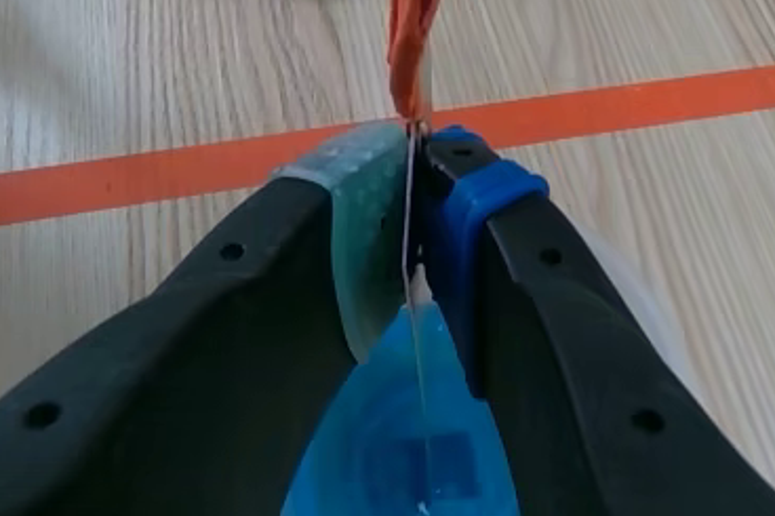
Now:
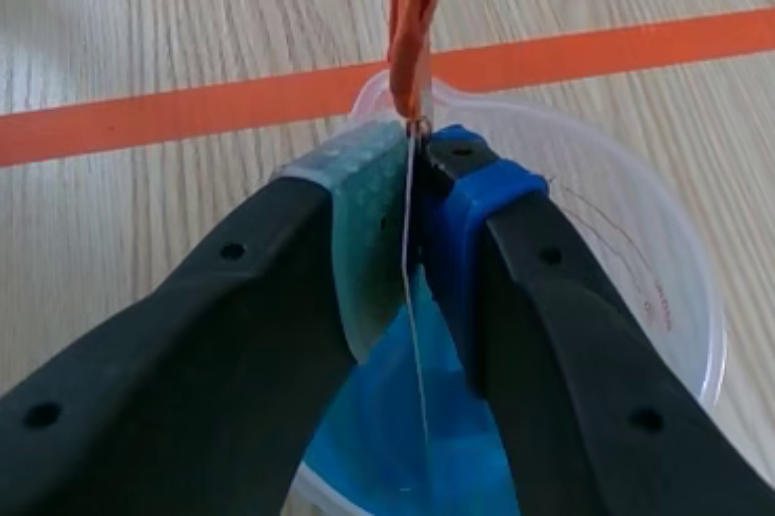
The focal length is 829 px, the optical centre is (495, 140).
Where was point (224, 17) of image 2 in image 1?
[219, 75]
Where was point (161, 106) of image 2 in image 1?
[157, 164]
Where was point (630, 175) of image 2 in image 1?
[613, 237]
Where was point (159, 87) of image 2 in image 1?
[155, 145]
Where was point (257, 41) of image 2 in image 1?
[252, 98]
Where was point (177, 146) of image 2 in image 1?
[173, 205]
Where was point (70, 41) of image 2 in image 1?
[69, 97]
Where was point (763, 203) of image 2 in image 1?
[741, 265]
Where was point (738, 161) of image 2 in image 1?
[717, 223]
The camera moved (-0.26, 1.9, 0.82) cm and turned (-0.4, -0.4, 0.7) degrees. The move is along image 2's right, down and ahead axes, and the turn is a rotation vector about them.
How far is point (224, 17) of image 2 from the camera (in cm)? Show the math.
Match in image 1: (219, 75)
Lens distortion: small
Without the rotation = (219, 75) rotated by (0.4, 0.4, -0.7) degrees = (224, 73)
Parallax in y = 73 − 17 = 56 px
Pixels from centre = 73 − 140 = -67 px
Depth = (focal length × move down − pixels from centre × move ahead) / parallax = (829 × 1.9 − (-67) × 0.82) / 56 = (1575.1 − (-54.94)) / 56 = 1630.04 / 56 = 29.1 cm
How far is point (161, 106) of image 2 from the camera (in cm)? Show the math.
Match in image 1: (157, 164)
Lens distortion: small
Without the rotation = (157, 164) rotated by (0.4, 0.4, -0.7) degrees = (164, 162)
Parallax in y = 162 − 106 = 56 px
Pixels from centre = 162 − 140 = 22 px
Depth = (focal length × move down − pixels from centre × move ahead) / parallax = (829 × 1.9 − 22 × 0.82) / 56 = (1575.1 − 18.04) / 56 = 1557.06 / 56 = 27.8 cm
